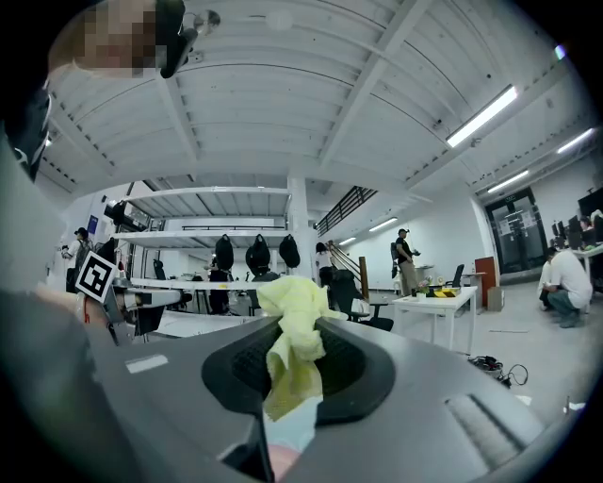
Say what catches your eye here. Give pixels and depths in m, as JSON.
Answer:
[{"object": "cloth", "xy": [294, 344], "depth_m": 0.078}]

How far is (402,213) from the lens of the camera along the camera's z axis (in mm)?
3817

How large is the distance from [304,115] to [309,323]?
85.21 inches

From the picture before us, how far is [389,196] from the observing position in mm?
3341

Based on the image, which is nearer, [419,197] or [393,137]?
[393,137]

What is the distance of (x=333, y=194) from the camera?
4.740 metres

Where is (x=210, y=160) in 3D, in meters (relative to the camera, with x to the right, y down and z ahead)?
(-1.389, -1.268, 1.782)

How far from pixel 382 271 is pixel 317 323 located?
5.147 metres

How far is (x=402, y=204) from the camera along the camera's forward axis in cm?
357.6

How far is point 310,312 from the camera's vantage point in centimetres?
9.6

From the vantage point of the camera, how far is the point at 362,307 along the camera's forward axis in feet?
5.466

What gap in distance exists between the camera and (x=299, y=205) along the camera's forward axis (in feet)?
5.627

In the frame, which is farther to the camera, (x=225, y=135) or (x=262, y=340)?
(x=225, y=135)

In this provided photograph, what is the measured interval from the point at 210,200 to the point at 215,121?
1127 millimetres

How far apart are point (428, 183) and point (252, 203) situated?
3653 mm

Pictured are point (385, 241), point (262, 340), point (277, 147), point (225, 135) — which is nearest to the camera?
point (262, 340)

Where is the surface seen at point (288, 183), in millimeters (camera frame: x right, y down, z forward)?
(-191, -921, 2078)

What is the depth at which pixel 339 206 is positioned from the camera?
5.242 meters
